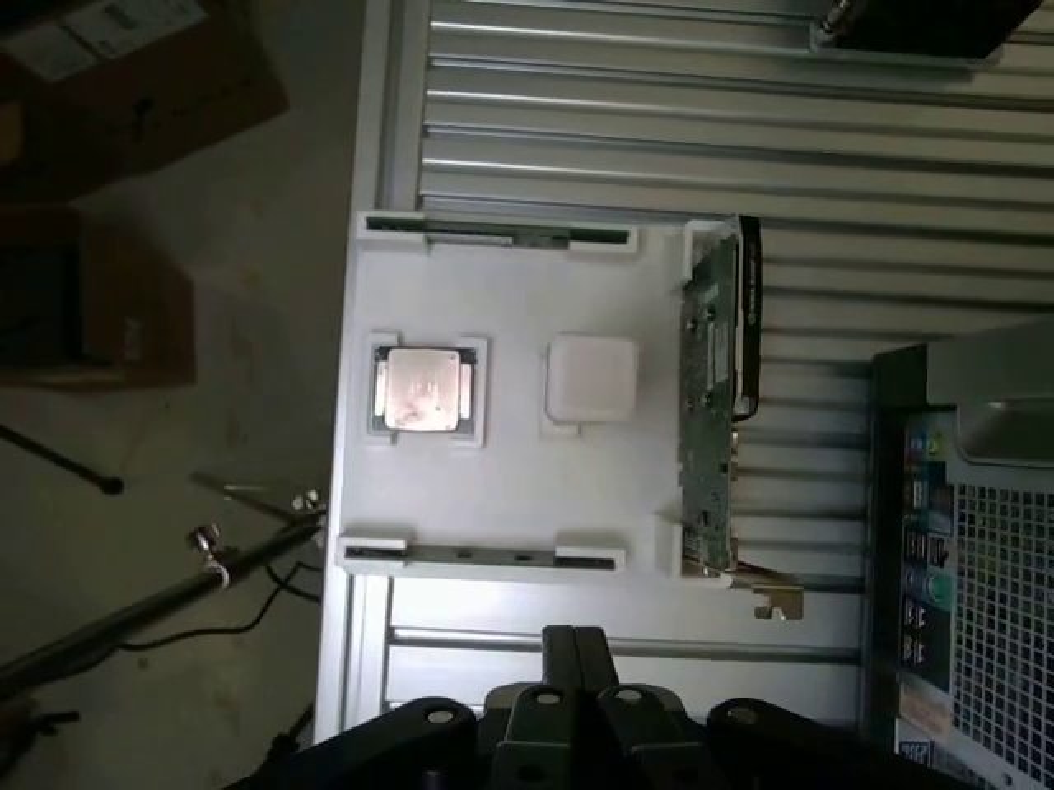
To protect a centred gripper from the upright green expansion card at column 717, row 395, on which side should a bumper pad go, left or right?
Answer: Right
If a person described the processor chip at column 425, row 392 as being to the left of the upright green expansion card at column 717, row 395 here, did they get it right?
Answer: Yes
